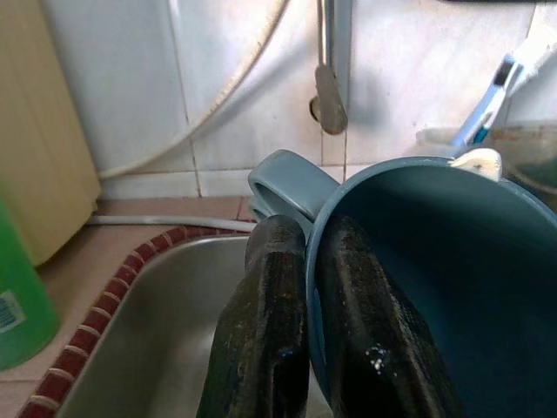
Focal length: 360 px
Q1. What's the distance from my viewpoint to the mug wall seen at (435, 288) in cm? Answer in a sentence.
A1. The mug wall seen at (435, 288) is at a depth of 13.3 cm.

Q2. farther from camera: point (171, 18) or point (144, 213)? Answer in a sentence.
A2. Given point (171, 18) and point (144, 213), the farther one from the lens is point (144, 213).

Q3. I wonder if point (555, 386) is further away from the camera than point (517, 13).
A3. No

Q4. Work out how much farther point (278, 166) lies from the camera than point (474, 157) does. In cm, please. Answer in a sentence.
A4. How much farther point (278, 166) is than point (474, 157) from the camera: 2.2 cm.

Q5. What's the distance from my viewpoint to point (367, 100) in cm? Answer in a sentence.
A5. The distance between the camera and point (367, 100) comes out to 40.5 cm.

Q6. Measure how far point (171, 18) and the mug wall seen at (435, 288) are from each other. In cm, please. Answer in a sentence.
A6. As the crow flies, point (171, 18) to the mug wall seen at (435, 288) is 37.5 cm.

